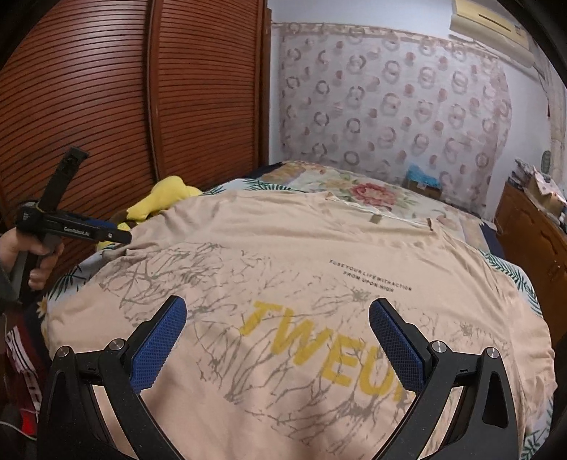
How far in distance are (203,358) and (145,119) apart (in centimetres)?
87.4

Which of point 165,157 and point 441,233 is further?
point 165,157

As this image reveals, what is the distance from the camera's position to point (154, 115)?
0.665 metres

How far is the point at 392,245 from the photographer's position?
0.963 ft

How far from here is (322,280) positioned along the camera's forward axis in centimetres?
23.5

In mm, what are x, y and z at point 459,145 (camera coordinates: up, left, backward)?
(742, -1541, -1389)

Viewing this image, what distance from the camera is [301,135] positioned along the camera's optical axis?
2108 millimetres

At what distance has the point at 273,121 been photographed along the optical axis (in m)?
2.126

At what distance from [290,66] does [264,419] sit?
2.423m

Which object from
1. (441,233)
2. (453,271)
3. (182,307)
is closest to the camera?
(182,307)

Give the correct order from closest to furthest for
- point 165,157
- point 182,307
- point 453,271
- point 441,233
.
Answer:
point 182,307 → point 453,271 → point 441,233 → point 165,157

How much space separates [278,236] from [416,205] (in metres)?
1.116

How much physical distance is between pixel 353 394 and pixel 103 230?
309 mm

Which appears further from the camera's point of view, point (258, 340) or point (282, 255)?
point (282, 255)

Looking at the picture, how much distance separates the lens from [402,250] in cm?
28.4

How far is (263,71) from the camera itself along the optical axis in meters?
1.089

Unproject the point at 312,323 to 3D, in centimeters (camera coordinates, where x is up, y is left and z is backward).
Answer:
(-8.5, -2.7, -18.8)

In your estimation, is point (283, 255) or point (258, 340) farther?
point (283, 255)

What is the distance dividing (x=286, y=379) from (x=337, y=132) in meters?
2.126

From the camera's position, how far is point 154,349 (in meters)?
0.068

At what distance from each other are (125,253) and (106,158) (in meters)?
0.612

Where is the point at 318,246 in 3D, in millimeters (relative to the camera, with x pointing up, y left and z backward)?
(-21, -45, -286)

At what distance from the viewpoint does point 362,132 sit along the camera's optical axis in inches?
71.44
